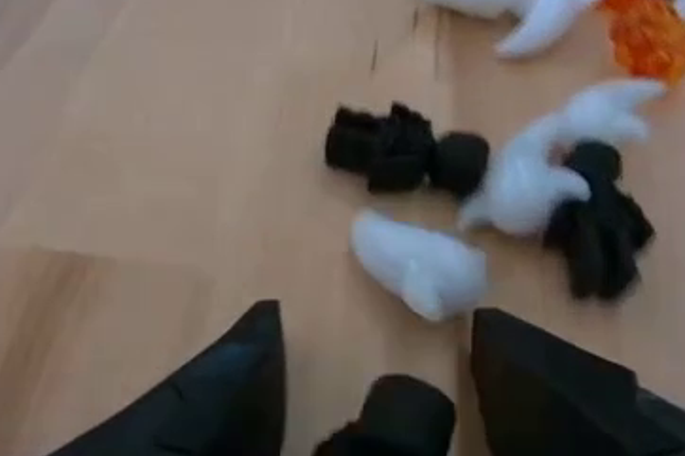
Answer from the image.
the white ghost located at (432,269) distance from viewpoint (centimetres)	11.0
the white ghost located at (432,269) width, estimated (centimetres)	1.4
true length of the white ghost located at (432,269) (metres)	0.026
